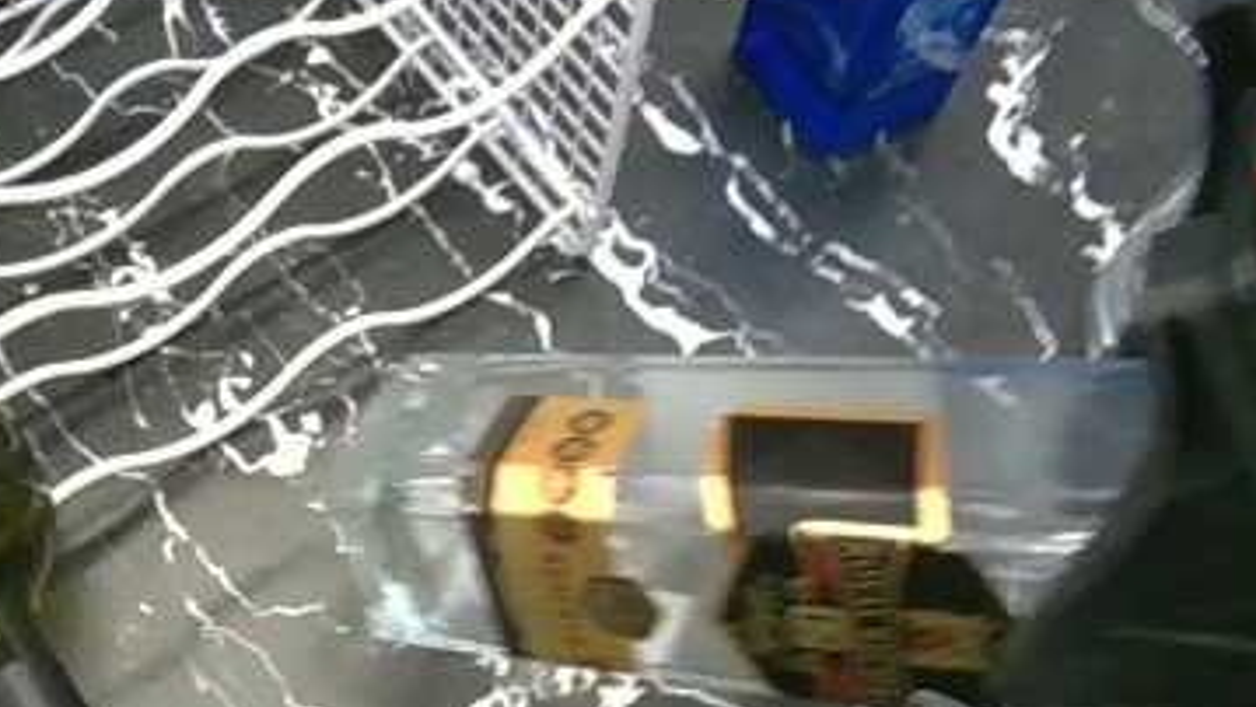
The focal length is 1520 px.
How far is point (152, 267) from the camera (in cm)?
50.0
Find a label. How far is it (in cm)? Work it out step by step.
Position in the image: (572, 610)
Opposite edges: (552, 398), (570, 664)
Apparent size = sqrt((570 - 552)^2 + (664 - 398)^2) = 267 px
Physical size ≈ 6.3 cm
Depth = focal length * physical size / apparent size = 1520 * 6.3 / 267 = 35.9 cm
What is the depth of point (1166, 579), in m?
0.261
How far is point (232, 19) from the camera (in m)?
0.543
